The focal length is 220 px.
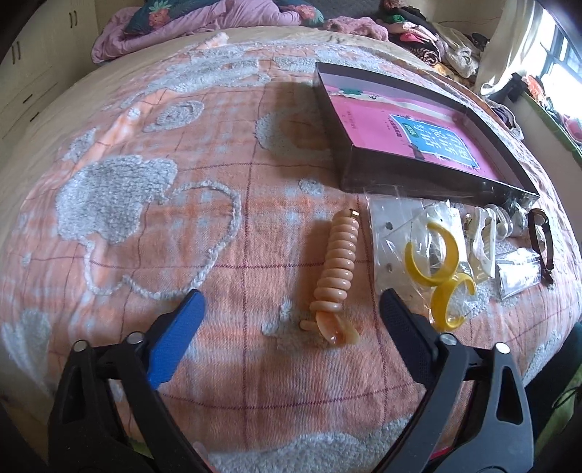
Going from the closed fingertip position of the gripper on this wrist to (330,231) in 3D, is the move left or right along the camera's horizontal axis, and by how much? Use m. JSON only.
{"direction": "right", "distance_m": 0.025}

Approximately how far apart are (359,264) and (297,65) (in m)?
0.39

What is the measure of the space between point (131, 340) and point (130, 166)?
0.511 feet

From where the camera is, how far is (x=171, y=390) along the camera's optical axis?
8.6cm

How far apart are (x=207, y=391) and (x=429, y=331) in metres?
0.11

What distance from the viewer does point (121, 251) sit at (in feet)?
0.41

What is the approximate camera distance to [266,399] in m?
0.09

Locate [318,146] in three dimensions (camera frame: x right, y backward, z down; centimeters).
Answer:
(2.6, -19.3, -7.8)

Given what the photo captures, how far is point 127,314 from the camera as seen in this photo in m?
0.10

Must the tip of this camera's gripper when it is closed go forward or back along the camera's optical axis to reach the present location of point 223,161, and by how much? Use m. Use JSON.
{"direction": "forward", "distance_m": 0.036}

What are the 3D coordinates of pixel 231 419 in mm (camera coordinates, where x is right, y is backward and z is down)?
(-30, -83, 97)

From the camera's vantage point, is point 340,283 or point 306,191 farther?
point 306,191

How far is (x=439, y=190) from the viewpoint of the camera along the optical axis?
15.7cm

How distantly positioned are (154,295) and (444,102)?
0.47 m

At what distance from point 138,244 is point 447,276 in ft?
0.65

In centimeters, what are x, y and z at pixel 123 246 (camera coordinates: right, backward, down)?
(-12.0, -12.8, 1.1)

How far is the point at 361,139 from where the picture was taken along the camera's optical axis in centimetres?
20.4

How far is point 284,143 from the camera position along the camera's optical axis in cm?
19.1

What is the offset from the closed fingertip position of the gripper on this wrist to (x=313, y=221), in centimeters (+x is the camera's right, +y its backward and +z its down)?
(1.5, -1.3, -4.1)

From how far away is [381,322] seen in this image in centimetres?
11.7

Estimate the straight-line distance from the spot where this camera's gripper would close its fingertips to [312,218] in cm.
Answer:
4.8

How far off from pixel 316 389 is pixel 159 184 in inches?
6.78

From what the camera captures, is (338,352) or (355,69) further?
(355,69)

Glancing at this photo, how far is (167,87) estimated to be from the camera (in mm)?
260

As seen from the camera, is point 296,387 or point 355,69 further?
point 355,69

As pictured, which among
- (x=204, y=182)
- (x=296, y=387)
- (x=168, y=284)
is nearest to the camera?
(x=296, y=387)

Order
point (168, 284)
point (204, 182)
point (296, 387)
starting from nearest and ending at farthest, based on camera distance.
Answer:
1. point (296, 387)
2. point (168, 284)
3. point (204, 182)
